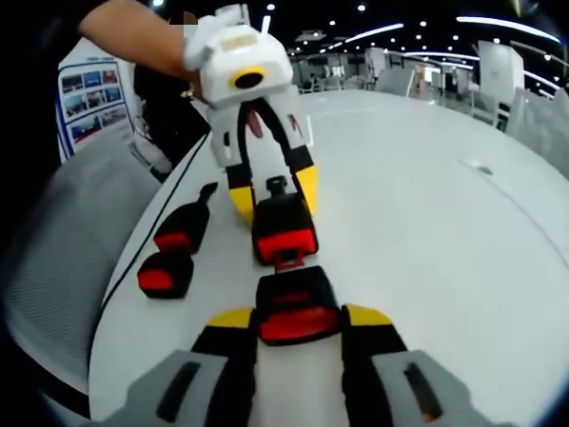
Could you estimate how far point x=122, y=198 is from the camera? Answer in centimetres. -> 29 cm.
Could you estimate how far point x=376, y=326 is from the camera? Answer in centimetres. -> 7 cm.
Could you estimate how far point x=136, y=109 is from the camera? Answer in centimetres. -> 158 cm.
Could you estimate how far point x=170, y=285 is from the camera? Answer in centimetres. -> 14 cm.
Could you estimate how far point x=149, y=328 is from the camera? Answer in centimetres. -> 13 cm.
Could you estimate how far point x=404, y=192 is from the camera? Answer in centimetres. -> 21 cm.
